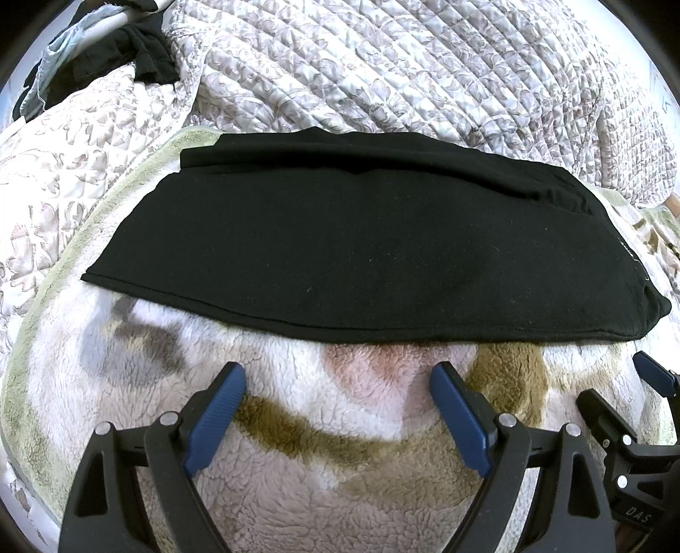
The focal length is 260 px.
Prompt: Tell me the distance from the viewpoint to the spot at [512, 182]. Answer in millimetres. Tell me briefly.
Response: The distance from the camera to the spot at [512, 182] is 229 mm.

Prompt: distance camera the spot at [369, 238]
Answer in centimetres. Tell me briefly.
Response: The z-distance from the camera to the spot at [369, 238] is 16 cm.

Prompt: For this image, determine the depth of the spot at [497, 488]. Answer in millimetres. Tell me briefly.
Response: Along the camera's viewing axis, the spot at [497, 488] is 40 mm out.

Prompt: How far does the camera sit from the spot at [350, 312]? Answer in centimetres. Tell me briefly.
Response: Relative to the camera, the spot at [350, 312] sits at a depth of 13 cm.

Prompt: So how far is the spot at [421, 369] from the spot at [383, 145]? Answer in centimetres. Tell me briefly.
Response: The spot at [421, 369] and the spot at [383, 145] are 25 cm apart.

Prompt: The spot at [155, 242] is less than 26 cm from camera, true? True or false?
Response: true

